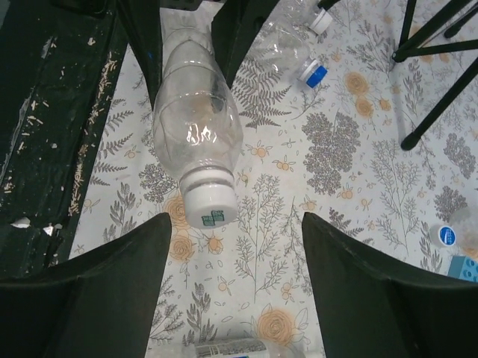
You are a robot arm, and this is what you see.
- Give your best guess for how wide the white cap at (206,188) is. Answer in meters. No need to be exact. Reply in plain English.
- The width across the white cap at (206,188) works out to 0.03 m.
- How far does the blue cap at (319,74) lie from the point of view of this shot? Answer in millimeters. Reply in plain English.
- In this image, the depth of the blue cap at (319,74) is roughly 385 mm.
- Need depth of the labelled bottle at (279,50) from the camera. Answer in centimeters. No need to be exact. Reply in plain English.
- From the lens, the labelled bottle at (279,50) is about 43 cm away.
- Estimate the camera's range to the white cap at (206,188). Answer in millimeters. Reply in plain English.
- The depth of the white cap at (206,188) is 154 mm.
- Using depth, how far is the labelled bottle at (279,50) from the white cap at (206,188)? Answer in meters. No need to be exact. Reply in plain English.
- The direct distance between the labelled bottle at (279,50) and the white cap at (206,188) works out to 0.35 m.
